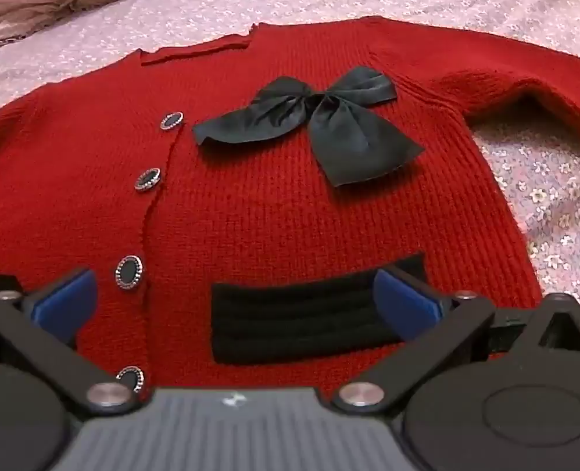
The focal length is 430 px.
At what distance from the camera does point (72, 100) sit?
383 mm

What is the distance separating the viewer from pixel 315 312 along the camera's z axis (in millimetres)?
221

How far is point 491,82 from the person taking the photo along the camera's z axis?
0.867 feet

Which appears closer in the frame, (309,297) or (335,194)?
(309,297)

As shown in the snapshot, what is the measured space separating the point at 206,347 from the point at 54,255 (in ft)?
0.40

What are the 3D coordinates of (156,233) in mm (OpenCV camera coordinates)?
(-81, 0, 258)

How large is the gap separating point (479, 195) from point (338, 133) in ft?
0.35

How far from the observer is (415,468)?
0.05 metres

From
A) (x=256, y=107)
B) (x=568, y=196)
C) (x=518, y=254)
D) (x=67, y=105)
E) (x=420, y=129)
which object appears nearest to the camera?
(x=518, y=254)

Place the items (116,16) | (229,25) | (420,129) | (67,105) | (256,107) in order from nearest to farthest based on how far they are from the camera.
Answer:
(420,129) → (256,107) → (67,105) → (229,25) → (116,16)

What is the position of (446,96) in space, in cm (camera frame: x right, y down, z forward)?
(11.5, -9.5, 28.5)

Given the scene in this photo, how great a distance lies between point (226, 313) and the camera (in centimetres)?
23.1

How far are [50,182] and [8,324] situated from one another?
0.27m

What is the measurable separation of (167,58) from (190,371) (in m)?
0.34

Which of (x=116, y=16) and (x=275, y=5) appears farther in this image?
(x=116, y=16)

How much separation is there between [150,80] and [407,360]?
0.40 meters

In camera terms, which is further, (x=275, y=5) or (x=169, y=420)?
(x=275, y=5)

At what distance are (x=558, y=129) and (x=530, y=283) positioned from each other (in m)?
0.15

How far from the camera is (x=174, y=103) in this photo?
1.166ft

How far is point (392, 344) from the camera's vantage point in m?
0.21

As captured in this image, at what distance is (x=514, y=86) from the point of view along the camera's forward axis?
0.25 meters

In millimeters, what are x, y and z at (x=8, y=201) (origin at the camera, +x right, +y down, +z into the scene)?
(-223, -20, 292)

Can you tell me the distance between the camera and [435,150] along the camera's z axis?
10.28 inches
